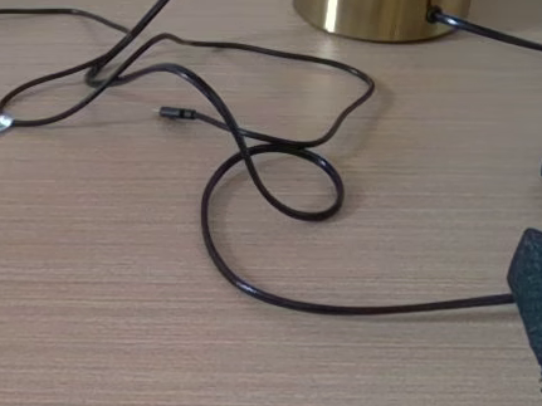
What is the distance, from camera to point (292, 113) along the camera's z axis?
0.50 metres

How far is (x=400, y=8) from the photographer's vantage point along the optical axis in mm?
563

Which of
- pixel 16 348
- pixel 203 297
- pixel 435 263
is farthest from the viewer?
pixel 435 263

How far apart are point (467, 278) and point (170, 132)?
18.5 centimetres

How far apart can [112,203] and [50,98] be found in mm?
114

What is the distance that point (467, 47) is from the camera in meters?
0.58

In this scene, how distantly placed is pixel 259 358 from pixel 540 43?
34.2 centimetres

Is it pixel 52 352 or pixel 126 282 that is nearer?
pixel 52 352

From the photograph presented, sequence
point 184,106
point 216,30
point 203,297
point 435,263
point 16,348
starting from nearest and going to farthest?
point 16,348 → point 203,297 → point 435,263 → point 184,106 → point 216,30

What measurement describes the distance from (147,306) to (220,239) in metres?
0.06

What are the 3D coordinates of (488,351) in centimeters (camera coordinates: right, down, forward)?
(9.2, 6.5, 36.1)

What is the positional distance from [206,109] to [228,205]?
94 mm

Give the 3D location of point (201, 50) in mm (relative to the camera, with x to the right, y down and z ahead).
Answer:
(-49, -101, 553)

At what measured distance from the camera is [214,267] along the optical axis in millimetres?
385

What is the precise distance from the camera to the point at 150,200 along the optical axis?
421 millimetres

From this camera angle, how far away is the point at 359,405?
32.7 cm

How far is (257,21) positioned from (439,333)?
305mm

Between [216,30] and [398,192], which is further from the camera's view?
[216,30]

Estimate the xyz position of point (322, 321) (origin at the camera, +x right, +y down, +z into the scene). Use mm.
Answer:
(21, 53, 364)

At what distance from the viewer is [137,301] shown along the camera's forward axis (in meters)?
0.36

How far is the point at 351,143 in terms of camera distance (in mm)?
478

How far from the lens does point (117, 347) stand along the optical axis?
0.34 m

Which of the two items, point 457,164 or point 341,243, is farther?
point 457,164
